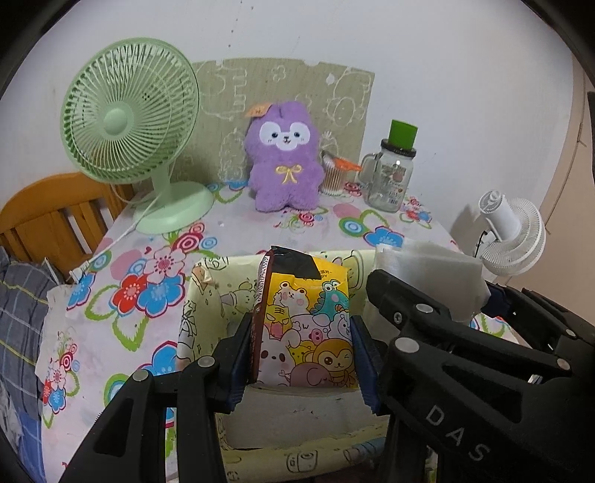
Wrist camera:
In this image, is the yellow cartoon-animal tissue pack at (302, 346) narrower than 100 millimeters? Yes.
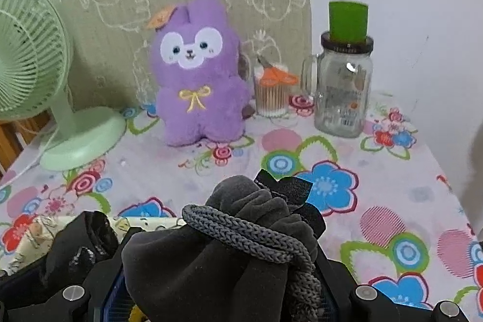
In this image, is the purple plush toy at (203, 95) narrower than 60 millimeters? No.
